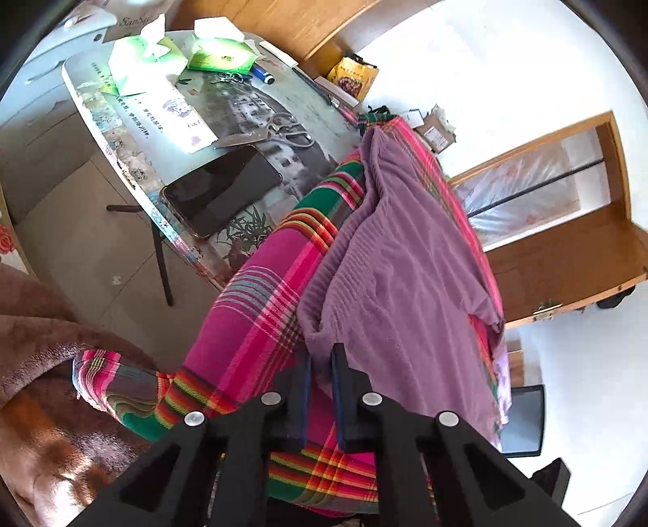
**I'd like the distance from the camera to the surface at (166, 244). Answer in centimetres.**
70.6 centimetres

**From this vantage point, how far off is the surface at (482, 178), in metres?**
1.407 metres

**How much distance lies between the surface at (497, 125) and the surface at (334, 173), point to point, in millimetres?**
1424 millimetres

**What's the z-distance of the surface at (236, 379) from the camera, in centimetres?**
11.1 centimetres

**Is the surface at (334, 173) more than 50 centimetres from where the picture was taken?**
No

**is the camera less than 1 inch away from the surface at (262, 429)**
No

